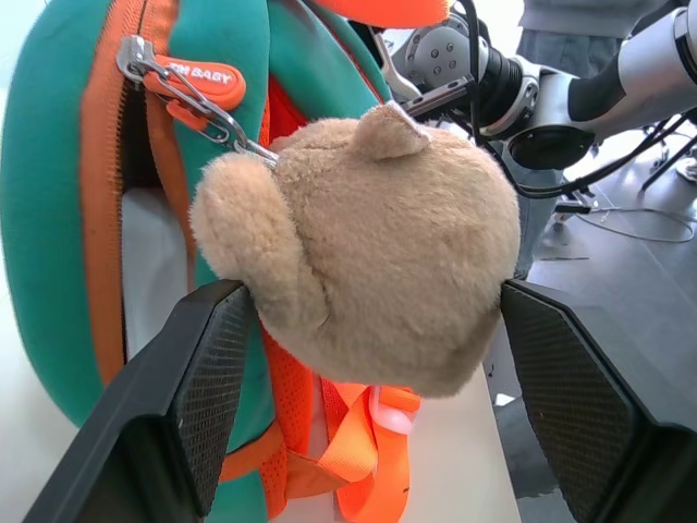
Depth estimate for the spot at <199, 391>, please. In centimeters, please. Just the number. 6.6
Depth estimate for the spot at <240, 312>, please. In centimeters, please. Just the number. 9.0
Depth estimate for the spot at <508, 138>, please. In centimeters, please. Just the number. 37.0
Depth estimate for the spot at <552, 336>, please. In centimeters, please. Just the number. 7.9
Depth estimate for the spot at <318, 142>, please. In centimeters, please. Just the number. 10.8
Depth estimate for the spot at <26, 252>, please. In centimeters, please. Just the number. 11.5
